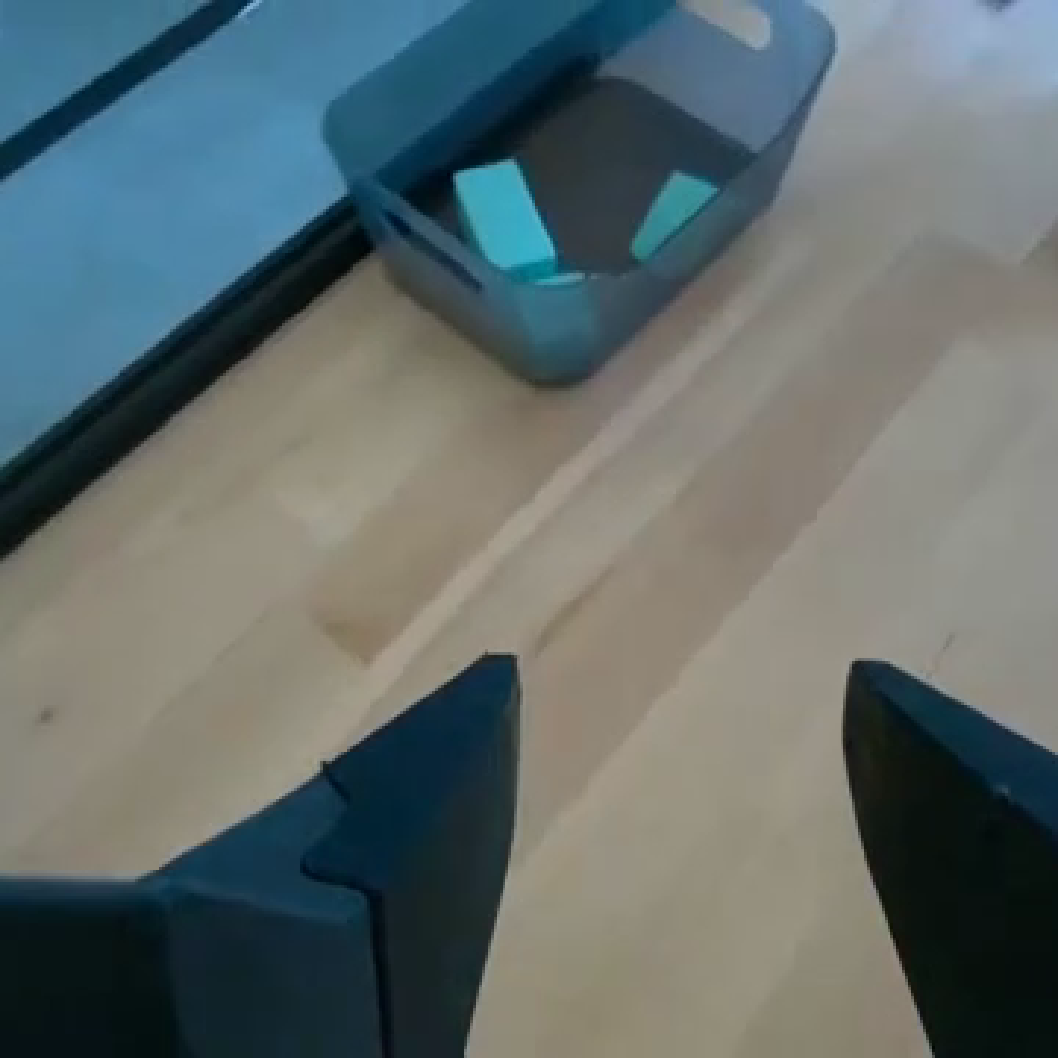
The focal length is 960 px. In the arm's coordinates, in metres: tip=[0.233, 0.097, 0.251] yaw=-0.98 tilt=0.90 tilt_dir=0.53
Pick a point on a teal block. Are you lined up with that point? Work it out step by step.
Teal block: pixel (506, 230)
Where the gripper would land if lowered straight down: (568, 976)
Error right in the picture ≈ -0.034 m
Error up in the picture ≈ 0.298 m
Picture right, in the arm's axes = (cos(yaw), sin(yaw)) = (cos(-0.98), sin(-0.98)) = (0.557, -0.830)
Picture up, in the arm's axes = (-sin(yaw), cos(yaw)) = (0.830, 0.557)
Move = error right × picture right + error up × picture up = -0.034 × (0.557, -0.830) + 0.298 × (0.830, 0.557) = (0.228, 0.194) m
New position = tip + move = (0.233, 0.097) + (0.228, 0.194) = (0.461, 0.291) m
Distance to move = √(0.228² + 0.194²) = 0.299 m
Lined up (within 0.02 m)? 0.299 ≥ 0.02, so no
